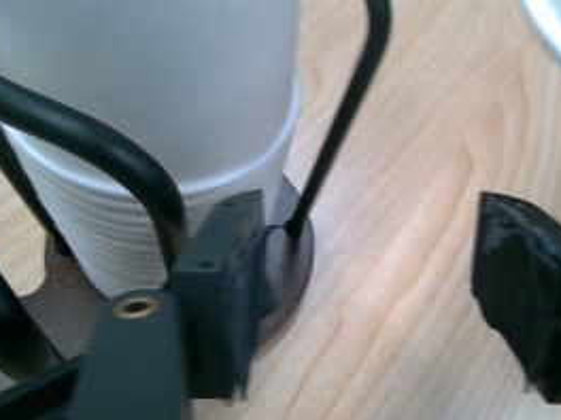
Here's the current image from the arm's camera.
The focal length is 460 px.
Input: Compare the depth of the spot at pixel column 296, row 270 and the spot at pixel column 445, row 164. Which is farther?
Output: The spot at pixel column 445, row 164 is farther.
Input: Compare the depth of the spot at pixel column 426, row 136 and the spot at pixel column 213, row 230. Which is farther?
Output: The spot at pixel column 426, row 136 is farther.
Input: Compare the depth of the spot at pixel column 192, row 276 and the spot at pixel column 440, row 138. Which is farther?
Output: The spot at pixel column 440, row 138 is farther.
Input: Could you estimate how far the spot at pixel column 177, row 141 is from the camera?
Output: Estimated at 3.5 inches.
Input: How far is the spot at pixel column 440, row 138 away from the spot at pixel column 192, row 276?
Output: About 8.9 inches apart.
